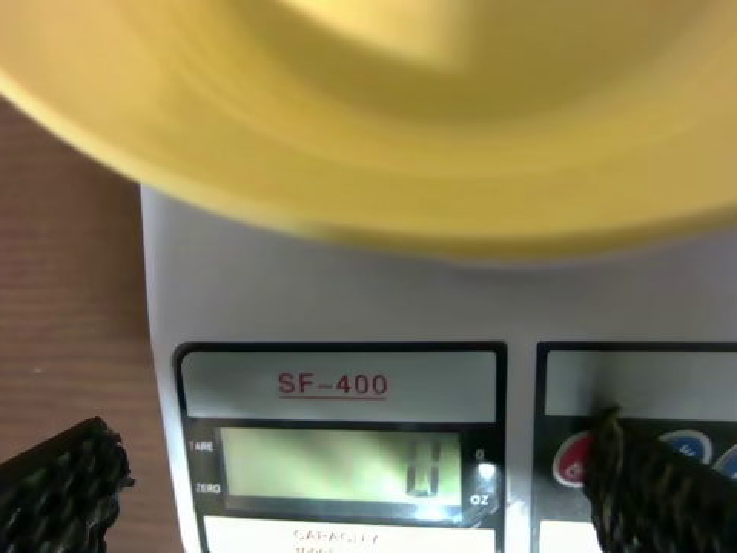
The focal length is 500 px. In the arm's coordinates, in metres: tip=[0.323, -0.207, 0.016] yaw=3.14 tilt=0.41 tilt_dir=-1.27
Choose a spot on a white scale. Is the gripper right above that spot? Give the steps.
White scale: pixel (341, 352)
Spot straight below the gripper: (357, 438)
Gap right in the picture: about -0.003 m
Gap up in the picture: about 0.019 m
Picture right, in the arm's axes = (cos(yaw), sin(yaw)) = (cos(3.14), sin(3.14)) = (-1.000, 0.002)
Picture up, in the arm's axes = (-sin(yaw), cos(yaw)) = (-0.002, -1.000)
Move = gap right * picture right + gap up * picture up = -0.003 * (-1.000, 0.002) + 0.019 * (-0.002, -1.000) = (0.003, -0.019) m
Target = tip + move = (0.323, -0.207) + (0.003, -0.019) = (0.326, -0.226) m
Length of the move = sqrt(0.003^2 + (-0.019)^2) = 0.019 m
Lined up (within 0.02 m)? 0.019 < 0.02, so yes
